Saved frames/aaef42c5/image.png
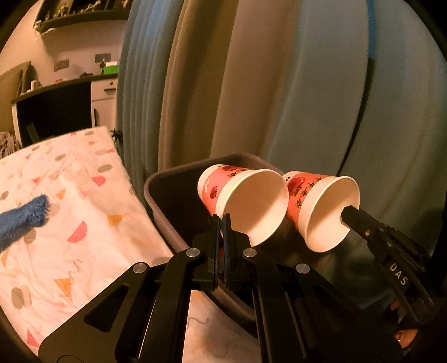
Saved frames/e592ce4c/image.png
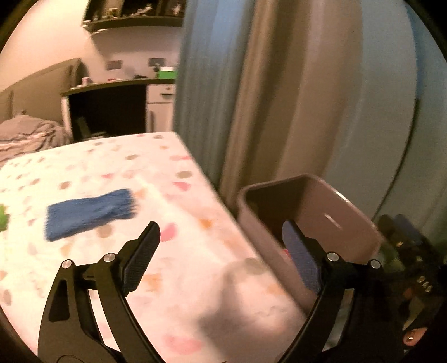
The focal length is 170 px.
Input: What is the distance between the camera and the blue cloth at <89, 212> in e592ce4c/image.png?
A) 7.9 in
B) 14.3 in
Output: A)
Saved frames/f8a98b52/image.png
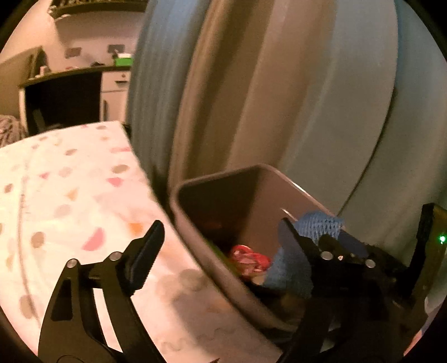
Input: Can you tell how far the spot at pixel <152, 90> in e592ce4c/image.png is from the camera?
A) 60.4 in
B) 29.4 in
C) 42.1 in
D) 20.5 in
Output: C)
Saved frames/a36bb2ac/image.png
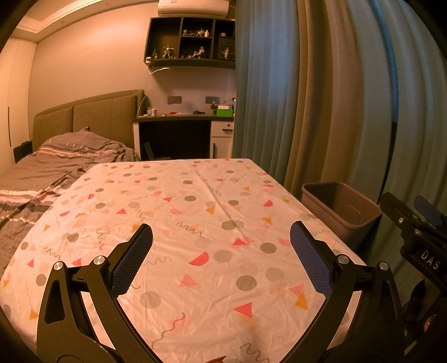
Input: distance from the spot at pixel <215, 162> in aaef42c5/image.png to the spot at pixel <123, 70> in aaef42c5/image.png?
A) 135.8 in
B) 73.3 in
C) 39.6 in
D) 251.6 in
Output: C)
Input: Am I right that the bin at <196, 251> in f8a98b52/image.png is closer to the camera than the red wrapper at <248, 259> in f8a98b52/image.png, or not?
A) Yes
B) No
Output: A)
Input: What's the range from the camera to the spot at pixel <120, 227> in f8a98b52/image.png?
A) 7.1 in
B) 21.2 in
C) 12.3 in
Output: A)
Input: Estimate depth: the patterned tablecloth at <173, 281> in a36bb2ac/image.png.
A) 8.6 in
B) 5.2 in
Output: A)
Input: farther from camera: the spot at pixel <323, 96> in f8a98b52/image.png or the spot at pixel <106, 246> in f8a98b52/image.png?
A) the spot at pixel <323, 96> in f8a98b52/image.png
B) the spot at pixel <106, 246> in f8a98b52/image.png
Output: A)
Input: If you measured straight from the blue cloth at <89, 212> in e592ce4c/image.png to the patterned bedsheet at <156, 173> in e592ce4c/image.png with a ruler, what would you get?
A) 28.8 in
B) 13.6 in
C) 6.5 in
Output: C)
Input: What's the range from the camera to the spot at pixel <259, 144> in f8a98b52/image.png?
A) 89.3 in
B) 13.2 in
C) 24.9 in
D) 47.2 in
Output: B)
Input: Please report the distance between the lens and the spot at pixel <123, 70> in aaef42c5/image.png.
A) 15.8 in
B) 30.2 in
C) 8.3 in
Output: B)
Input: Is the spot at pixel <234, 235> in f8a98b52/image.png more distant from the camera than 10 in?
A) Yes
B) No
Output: A)
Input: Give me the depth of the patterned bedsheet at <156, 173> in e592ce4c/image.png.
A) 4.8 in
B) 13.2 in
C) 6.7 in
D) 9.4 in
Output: B)
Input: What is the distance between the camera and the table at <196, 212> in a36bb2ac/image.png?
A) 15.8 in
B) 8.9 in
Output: A)
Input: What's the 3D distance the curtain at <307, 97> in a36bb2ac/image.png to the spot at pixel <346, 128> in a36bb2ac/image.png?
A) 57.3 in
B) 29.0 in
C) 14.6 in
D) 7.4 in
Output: D)
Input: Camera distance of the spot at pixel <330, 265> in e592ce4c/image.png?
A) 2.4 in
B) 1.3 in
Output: A)
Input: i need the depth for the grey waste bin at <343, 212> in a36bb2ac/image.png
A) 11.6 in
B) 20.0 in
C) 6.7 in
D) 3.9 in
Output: B)
